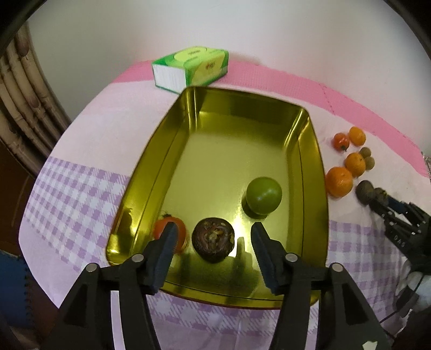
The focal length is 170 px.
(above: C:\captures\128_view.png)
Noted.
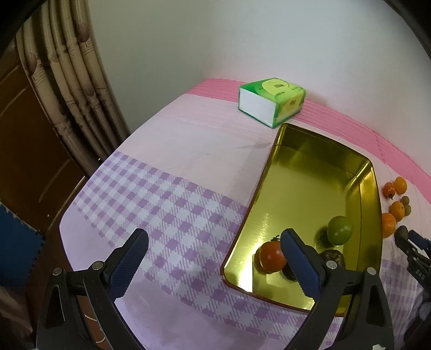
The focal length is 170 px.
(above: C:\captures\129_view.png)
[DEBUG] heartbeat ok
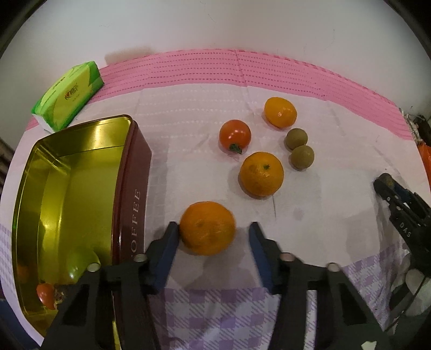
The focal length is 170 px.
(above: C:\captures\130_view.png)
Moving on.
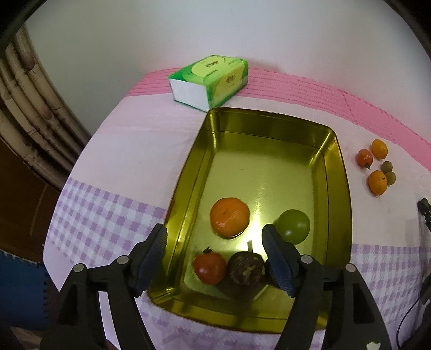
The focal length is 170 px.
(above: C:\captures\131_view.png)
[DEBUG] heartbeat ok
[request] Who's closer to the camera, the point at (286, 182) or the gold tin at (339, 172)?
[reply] The gold tin at (339, 172).
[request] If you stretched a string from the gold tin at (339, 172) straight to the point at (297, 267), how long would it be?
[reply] Roughly 5.7 inches.
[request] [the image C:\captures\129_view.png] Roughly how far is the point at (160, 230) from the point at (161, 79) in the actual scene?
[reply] Roughly 25.0 inches.
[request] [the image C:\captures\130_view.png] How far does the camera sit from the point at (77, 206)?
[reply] Roughly 5.3 inches.
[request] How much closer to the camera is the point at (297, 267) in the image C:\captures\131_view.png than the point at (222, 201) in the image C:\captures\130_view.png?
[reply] 3.0 inches.
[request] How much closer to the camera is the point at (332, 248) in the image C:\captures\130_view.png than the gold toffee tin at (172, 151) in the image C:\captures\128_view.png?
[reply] 3.0 inches.
